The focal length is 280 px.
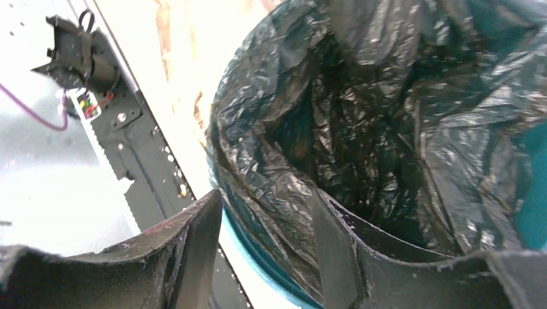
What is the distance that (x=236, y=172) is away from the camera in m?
0.179

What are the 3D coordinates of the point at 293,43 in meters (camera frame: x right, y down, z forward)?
(0.014, -0.077, 0.188)

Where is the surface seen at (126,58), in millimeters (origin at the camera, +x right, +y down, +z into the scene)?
(-282, -189, 530)

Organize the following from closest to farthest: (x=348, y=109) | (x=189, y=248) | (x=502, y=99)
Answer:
(x=189, y=248), (x=502, y=99), (x=348, y=109)

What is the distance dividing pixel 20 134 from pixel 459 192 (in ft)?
2.401

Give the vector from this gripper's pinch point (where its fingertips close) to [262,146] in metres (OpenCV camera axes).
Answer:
(-0.003, -0.027, 0.038)

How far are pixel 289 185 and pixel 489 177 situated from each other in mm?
122

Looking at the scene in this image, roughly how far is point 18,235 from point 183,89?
428mm

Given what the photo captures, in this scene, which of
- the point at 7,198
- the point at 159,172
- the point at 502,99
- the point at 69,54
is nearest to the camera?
the point at 502,99

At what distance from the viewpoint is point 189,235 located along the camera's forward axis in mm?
88

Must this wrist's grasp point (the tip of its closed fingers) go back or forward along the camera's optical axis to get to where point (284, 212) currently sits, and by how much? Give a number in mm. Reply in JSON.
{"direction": "forward", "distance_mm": 31}

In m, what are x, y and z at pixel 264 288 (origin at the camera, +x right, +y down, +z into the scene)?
(-0.016, 0.219, 0.458)

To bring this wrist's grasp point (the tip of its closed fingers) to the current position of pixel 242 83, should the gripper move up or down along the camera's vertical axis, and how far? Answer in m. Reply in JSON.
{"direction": "up", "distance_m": 0.069}

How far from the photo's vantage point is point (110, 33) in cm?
54.1

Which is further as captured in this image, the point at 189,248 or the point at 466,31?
the point at 466,31

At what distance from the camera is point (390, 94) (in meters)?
0.226

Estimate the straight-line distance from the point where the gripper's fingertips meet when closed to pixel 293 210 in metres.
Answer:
0.038

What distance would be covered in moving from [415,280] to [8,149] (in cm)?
75.4

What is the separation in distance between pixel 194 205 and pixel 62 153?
22.12 inches

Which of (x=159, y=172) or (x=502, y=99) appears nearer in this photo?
(x=502, y=99)

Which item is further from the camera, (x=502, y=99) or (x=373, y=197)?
(x=373, y=197)

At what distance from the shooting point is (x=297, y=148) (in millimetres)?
255

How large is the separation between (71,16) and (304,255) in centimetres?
66.4

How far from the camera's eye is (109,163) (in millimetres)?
514

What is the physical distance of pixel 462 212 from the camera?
0.173 meters

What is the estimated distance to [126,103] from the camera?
51.5 cm

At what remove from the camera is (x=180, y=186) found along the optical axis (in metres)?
0.493
